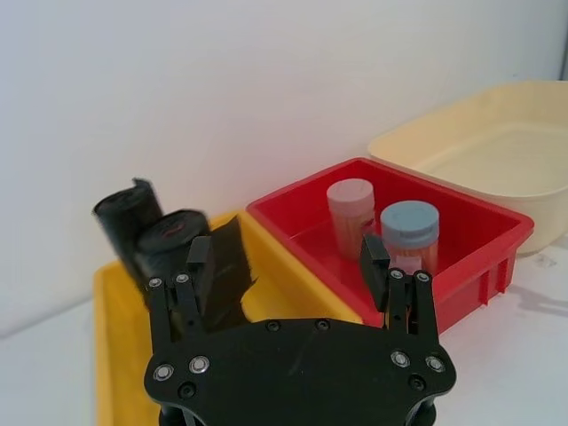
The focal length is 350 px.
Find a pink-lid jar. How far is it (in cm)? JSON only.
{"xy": [351, 207], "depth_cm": 36.7}
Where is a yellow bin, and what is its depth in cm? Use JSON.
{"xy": [111, 351], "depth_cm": 27.9}
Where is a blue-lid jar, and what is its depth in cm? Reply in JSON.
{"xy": [410, 227], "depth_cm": 29.8}
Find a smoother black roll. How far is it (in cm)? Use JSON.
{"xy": [175, 242], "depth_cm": 20.6}
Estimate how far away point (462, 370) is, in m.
0.269
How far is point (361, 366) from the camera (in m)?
0.099
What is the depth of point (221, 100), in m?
0.447
